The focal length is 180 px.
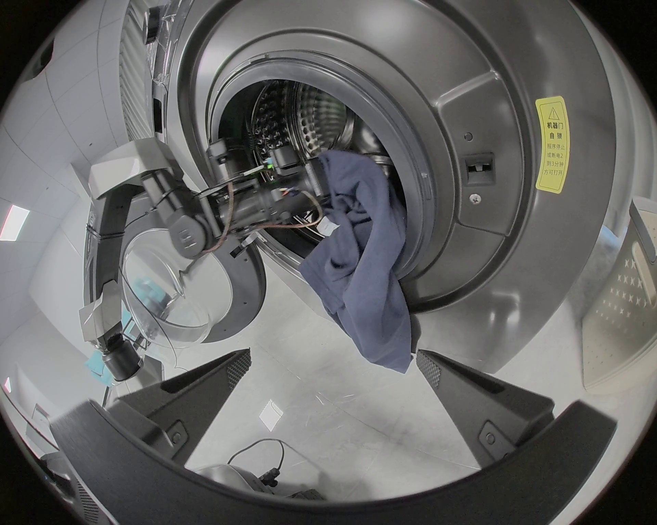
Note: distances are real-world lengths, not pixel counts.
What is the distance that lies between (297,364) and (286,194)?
601 mm

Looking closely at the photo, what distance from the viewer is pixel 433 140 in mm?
85

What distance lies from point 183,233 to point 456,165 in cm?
27.4

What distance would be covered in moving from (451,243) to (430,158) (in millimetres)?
74

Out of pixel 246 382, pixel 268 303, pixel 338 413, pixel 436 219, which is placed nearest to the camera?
pixel 436 219

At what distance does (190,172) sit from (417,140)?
1.374 feet

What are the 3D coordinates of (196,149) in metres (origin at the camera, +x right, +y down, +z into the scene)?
(-0.222, -0.189, 0.223)

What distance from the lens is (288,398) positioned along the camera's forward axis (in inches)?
19.76

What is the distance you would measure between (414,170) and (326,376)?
59.2cm

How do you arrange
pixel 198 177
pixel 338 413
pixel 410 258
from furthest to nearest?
1. pixel 338 413
2. pixel 198 177
3. pixel 410 258

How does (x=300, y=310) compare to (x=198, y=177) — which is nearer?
(x=198, y=177)

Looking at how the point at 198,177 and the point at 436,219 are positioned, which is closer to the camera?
the point at 436,219

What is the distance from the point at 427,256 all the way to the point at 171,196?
295 mm

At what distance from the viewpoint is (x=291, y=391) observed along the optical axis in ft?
1.700

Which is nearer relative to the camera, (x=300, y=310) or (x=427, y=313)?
(x=427, y=313)

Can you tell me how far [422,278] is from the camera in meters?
0.187

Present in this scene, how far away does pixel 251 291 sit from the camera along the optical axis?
0.418 metres

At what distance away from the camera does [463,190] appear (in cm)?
9.6

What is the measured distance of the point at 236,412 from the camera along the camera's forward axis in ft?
1.758

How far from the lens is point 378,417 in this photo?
35.3 centimetres

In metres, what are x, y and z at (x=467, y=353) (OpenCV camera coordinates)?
(0.257, 0.171, 0.254)

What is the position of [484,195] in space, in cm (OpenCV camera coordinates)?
(10.0, -4.3, 8.8)

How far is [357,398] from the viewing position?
1.362 feet
